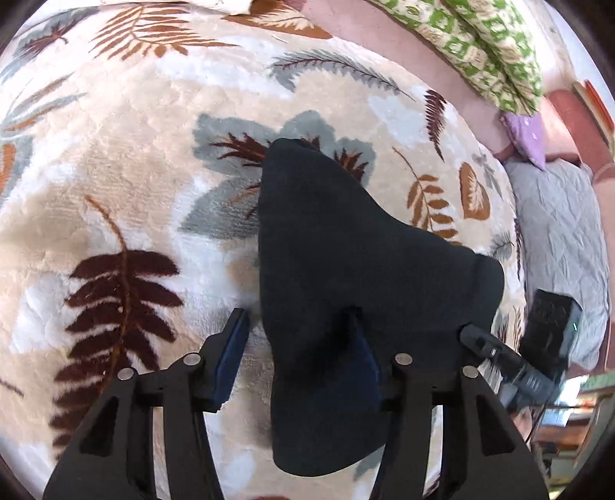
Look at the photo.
Does the camera see the spot at (254, 309) at a greater distance than the spot at (169, 376)? -> yep
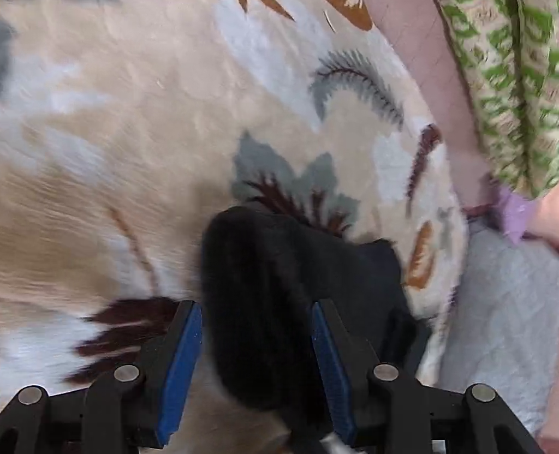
Does the camera see the spot at (346, 131) at a greater distance than the spot at (245, 114)? -> yep
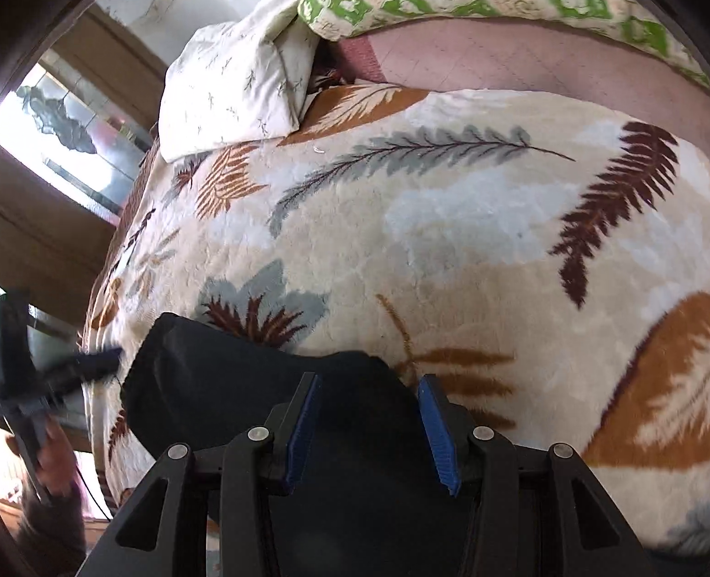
Does the camera see the spot at (488, 333) at a greater distance than the spot at (361, 141)? -> nope
